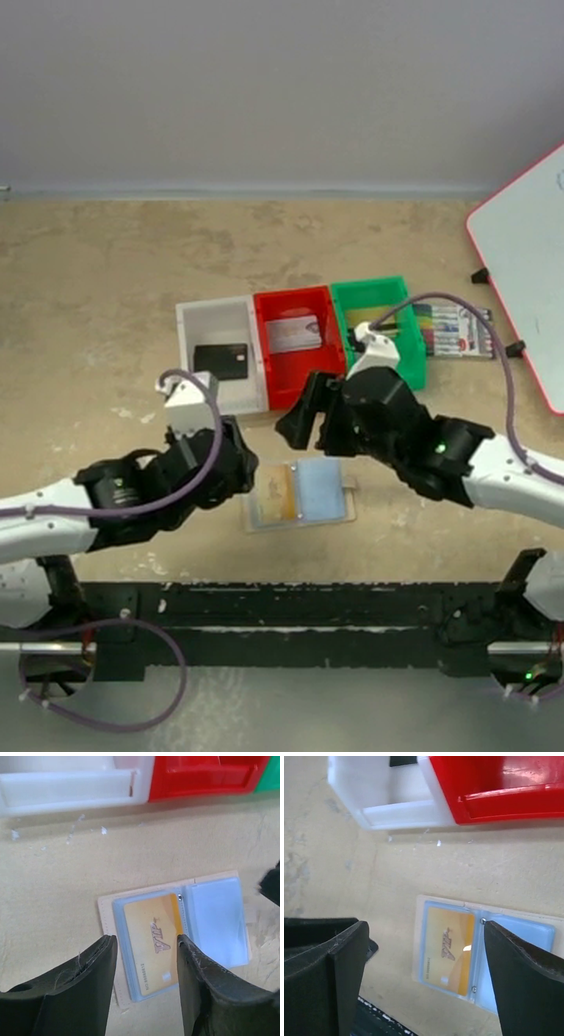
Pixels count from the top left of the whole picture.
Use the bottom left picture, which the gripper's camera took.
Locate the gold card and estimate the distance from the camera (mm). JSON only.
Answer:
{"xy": [152, 931], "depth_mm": 236}

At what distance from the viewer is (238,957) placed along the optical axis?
0.264 m

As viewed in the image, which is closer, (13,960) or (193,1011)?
(193,1011)

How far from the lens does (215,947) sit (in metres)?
0.255

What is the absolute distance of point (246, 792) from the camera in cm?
24.6

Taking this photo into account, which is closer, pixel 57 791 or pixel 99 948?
pixel 99 948

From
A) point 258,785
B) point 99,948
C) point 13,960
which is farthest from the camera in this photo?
point 258,785

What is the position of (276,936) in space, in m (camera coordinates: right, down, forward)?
(0.169, 0.050, 0.297)

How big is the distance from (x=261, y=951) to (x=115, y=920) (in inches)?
7.20

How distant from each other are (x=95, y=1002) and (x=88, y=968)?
0.044 ft

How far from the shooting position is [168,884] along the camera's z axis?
24.9 centimetres

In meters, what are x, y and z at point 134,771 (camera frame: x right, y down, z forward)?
(-0.003, -0.093, 0.189)

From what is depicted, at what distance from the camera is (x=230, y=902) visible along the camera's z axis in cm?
26.0

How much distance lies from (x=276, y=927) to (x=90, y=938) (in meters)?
0.226

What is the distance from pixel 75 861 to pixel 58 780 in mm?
66

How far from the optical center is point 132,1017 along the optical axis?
233 mm

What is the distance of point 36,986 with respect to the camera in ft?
0.246

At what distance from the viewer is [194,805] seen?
0.261m
